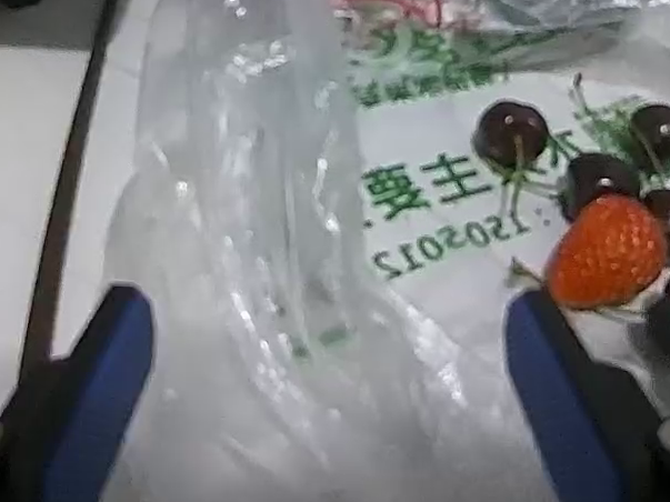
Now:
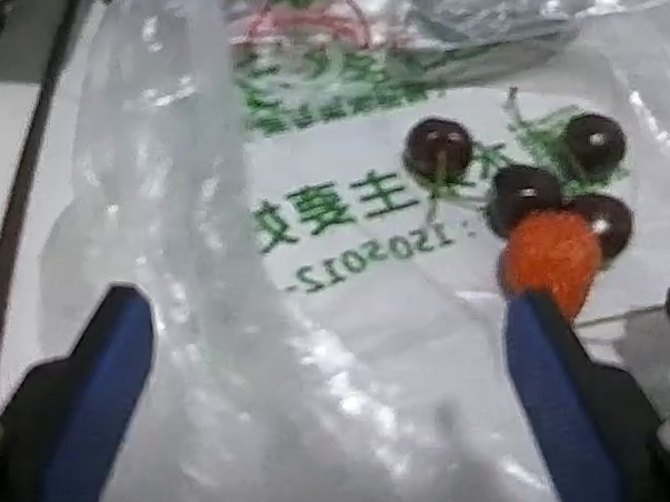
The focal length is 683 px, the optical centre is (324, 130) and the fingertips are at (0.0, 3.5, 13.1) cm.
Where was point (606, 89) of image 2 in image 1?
[666, 81]
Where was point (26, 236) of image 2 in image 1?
[78, 213]
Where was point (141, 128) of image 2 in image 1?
[219, 99]
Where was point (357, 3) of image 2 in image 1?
out of view
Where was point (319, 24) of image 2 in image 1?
[389, 1]
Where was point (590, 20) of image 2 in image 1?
[657, 10]
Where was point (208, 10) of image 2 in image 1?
out of view
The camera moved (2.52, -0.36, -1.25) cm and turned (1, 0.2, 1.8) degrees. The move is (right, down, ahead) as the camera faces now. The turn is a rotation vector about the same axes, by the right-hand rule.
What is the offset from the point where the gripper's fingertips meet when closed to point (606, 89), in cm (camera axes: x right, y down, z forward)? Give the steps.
Same point in image 1: (666, 81)
Lens distortion: too large to triangulate
Estimated depth ≈ 30.1 cm
Right of the camera ≈ 13.2 cm
Down from the camera ≈ -1.9 cm
From the fingertips = (right, down, depth) − fingertips = (13.2, -1.9, 30.1) − (0.0, 3.5, 13.1) = (13.2, -5.4, 17.0) cm
Would closing now pinch that exact spot? no
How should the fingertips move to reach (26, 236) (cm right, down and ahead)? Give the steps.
Same point in image 1: (78, 213)
Lens distortion: too large to triangulate
Estimated depth ≈ 22.1 cm
Right of the camera ≈ -10.5 cm
Down from the camera ≈ 3.7 cm
From the fingertips = (right, down, depth) − fingertips = (-10.5, 3.7, 22.1) − (0.0, 3.5, 13.1) = (-10.5, 0.2, 9.0) cm
Would closing now pinch that exact spot? no
